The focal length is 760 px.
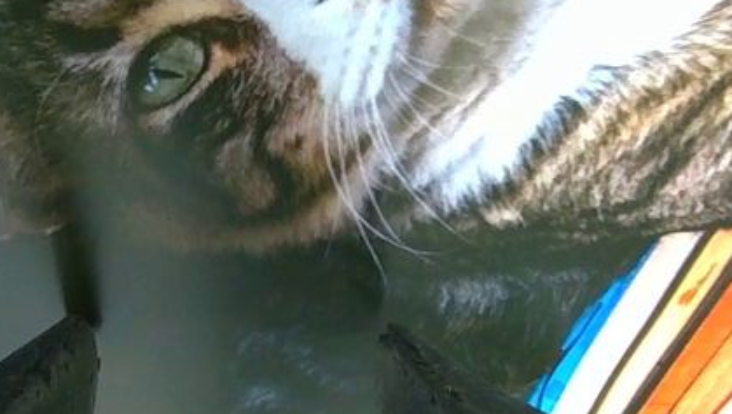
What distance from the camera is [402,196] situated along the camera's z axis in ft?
0.44

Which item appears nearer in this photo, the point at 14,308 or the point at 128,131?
the point at 128,131

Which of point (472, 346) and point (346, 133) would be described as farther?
point (472, 346)

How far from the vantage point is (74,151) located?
0.11 metres

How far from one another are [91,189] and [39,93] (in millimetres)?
20

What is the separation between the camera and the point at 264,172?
0.12m

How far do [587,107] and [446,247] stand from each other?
3.5 cm

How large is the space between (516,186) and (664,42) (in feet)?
0.10

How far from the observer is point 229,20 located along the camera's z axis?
0.10 metres

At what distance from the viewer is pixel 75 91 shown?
4.16 inches

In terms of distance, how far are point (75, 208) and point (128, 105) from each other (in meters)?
0.02

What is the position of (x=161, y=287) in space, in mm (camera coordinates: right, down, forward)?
(-38, 15, 138)

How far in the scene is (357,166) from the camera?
127 mm

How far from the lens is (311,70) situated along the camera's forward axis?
0.11 metres

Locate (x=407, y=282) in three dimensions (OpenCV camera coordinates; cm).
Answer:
(0.8, 1.5, 15.0)

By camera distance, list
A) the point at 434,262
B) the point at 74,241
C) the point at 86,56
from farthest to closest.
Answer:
the point at 434,262 → the point at 74,241 → the point at 86,56

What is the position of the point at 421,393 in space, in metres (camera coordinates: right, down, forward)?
(0.008, 0.027, 0.110)

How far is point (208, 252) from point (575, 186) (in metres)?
0.07

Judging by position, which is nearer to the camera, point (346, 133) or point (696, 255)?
point (346, 133)

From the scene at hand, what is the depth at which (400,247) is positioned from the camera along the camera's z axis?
0.14 metres

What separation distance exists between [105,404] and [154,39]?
0.308ft

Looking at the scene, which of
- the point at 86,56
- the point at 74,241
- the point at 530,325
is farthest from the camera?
the point at 530,325

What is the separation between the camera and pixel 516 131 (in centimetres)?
12.8
